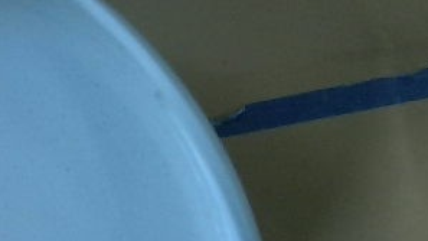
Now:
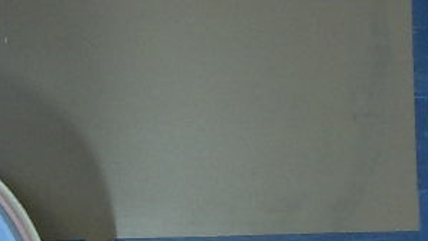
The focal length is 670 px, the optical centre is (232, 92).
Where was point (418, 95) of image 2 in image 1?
out of view
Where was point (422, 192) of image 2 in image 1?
out of view
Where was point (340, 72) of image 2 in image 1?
out of view
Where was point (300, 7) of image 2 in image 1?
out of view
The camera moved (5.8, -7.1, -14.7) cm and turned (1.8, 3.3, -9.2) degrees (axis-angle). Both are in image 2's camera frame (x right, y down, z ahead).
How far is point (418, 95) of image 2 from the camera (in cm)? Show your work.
In image 1: out of view, so can't triangulate
Depth by eye ≈ 35.5 cm
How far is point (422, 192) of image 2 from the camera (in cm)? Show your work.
In image 1: out of view, so can't triangulate
Depth by eye ≈ 36.0 cm
